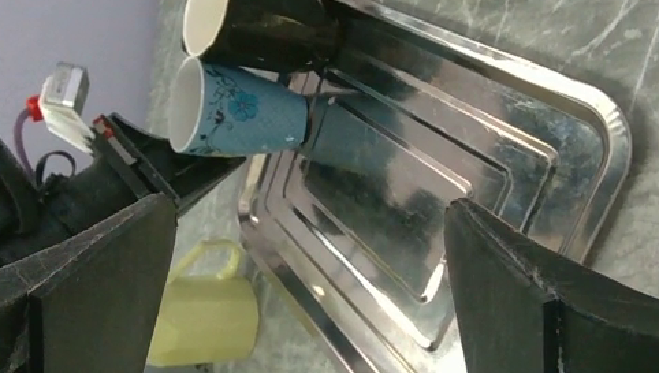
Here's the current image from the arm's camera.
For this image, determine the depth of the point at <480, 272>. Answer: About 11.6 cm.
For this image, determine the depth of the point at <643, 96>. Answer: About 29.5 cm.
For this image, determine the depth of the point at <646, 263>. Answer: About 29.1 cm.
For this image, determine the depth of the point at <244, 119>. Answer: About 47.8 cm.
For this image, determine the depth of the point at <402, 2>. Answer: About 44.0 cm.
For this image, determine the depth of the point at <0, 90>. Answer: About 77.0 cm.
